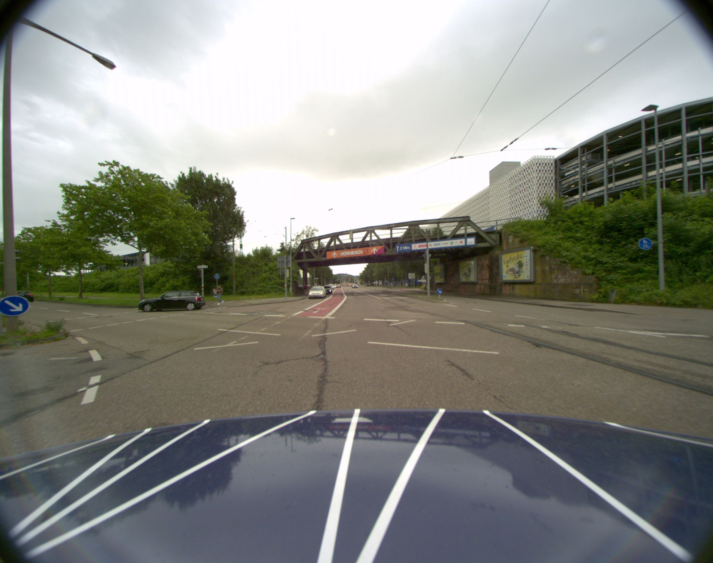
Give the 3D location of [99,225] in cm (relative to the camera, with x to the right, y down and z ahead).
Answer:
(-2095, -476, 2035)

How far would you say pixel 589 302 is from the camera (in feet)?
50.3

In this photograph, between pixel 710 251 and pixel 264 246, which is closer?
pixel 710 251

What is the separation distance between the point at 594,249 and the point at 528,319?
11.6 metres

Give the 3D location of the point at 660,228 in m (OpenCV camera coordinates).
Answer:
(15.51, -2.86, 12.82)

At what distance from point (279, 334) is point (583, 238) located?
22467mm

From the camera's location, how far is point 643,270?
47.4 feet

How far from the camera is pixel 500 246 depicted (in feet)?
83.2

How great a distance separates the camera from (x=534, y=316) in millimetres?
11862

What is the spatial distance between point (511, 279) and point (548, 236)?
437cm

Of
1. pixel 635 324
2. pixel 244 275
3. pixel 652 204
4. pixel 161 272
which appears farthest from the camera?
pixel 161 272

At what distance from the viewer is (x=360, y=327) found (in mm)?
9545

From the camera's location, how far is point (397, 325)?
32.6ft

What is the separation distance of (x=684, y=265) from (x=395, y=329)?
16.7 metres

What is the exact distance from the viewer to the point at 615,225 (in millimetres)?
16430

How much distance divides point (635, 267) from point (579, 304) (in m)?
3.67

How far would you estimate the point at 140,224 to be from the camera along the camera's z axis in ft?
71.7

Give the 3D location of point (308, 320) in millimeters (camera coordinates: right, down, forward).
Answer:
(-2340, 1701, 11789)

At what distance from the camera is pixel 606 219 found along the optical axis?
17355 mm

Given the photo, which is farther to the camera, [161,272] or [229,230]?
[161,272]

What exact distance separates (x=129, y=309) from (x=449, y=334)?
82.5 ft

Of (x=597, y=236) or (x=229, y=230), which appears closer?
(x=597, y=236)

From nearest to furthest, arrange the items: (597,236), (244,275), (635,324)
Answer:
(635,324) → (597,236) → (244,275)
